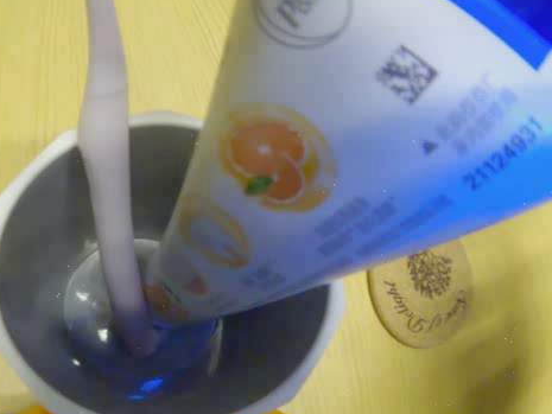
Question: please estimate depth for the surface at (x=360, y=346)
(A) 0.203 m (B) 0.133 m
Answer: (A)

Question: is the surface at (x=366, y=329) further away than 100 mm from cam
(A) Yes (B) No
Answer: (A)

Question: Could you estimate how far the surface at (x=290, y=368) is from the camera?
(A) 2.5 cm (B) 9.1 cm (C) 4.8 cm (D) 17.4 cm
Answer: (B)

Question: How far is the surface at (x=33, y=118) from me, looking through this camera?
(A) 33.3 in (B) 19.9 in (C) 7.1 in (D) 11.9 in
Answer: (C)

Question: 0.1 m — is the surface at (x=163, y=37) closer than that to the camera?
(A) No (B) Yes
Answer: (A)

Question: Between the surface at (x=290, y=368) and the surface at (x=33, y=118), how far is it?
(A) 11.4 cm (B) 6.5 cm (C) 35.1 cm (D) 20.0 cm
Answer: (D)

